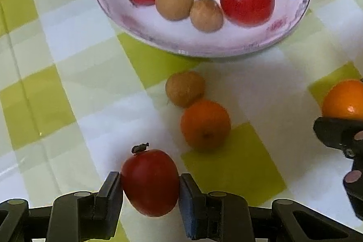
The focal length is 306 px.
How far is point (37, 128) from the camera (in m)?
0.23
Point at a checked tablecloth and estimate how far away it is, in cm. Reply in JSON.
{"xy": [29, 96], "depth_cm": 23.6}
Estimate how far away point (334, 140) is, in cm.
14.2
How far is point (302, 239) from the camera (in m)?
0.07
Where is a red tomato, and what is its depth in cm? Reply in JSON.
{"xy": [150, 182], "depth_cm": 14.2}
